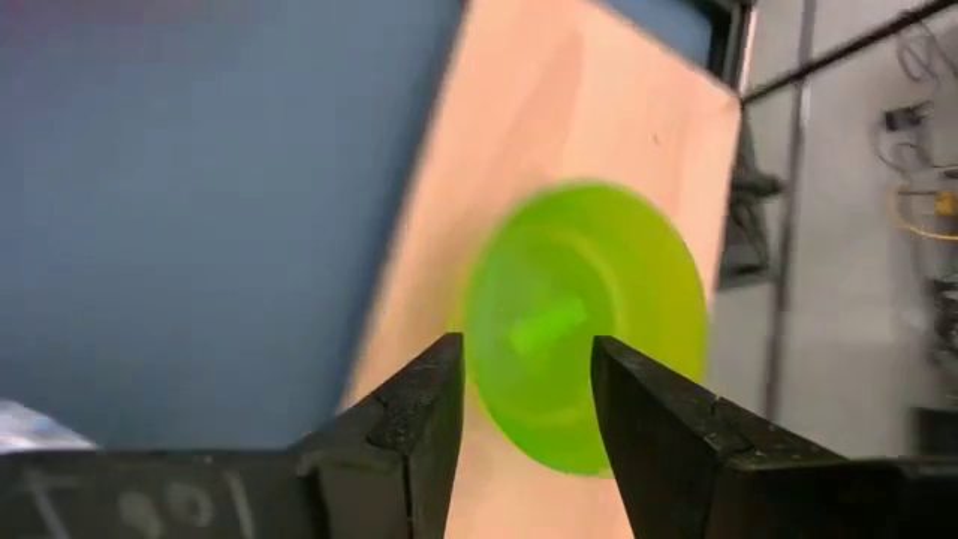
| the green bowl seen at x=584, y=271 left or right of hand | right |
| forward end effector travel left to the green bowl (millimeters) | 132 |
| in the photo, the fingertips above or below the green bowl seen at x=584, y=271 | below |
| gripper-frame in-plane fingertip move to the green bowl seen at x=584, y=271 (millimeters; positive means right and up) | [39, -29] |
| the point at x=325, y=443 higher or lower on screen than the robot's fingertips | lower |
